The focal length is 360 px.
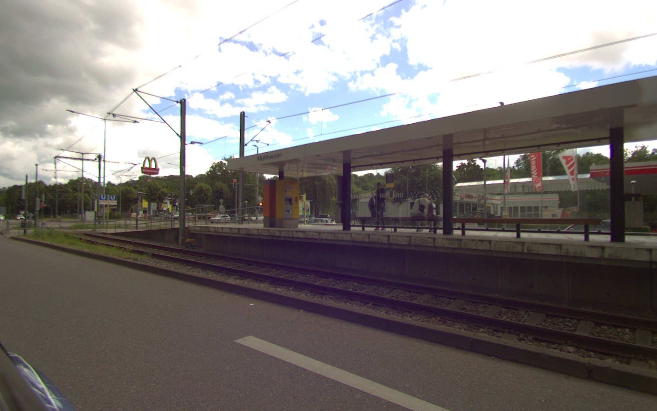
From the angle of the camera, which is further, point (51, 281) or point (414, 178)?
point (414, 178)

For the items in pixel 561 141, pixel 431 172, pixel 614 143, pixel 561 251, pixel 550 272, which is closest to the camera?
pixel 561 251

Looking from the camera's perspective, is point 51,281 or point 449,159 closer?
point 51,281

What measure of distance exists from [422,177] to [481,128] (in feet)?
76.5

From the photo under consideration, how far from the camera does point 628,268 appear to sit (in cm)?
626

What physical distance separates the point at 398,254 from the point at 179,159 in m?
13.4

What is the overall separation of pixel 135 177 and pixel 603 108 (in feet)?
147

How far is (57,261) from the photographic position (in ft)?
37.3

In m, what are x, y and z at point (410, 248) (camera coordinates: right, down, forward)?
(1.92, 0.98, 8.43)

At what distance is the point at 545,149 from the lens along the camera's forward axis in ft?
33.9

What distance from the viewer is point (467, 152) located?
10715 mm

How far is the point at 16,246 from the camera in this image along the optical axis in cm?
1719

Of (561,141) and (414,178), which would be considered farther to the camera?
(414,178)

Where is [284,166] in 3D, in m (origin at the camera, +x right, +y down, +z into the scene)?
(-1.68, -1.42, 13.44)

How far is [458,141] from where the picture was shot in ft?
30.1

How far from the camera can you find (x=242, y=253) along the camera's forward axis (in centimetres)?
1418

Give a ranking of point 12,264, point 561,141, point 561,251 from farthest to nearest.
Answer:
1. point 12,264
2. point 561,141
3. point 561,251

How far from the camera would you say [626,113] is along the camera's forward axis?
22.2 ft

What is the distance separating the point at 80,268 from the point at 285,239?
18.8ft

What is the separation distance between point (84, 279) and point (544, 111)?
10.5 metres

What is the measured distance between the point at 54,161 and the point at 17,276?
36788 millimetres

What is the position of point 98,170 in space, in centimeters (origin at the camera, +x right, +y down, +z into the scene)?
(-2557, -382, 3945)

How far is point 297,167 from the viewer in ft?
45.0
